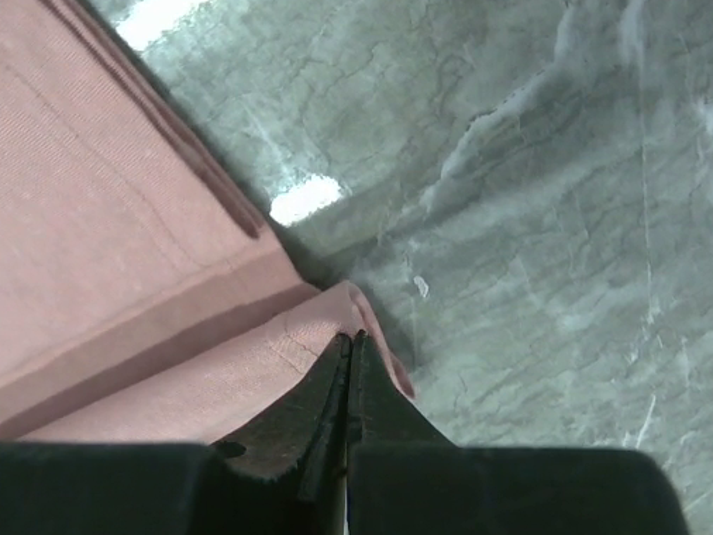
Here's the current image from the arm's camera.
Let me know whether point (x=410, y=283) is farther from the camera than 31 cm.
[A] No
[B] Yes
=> A
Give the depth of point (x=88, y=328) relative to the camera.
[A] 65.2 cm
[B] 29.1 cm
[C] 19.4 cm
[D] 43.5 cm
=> C
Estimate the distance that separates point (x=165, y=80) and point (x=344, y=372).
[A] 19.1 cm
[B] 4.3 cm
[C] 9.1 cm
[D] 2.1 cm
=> C
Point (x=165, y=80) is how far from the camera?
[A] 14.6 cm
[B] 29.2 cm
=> A
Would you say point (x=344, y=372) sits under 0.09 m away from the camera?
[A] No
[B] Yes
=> A
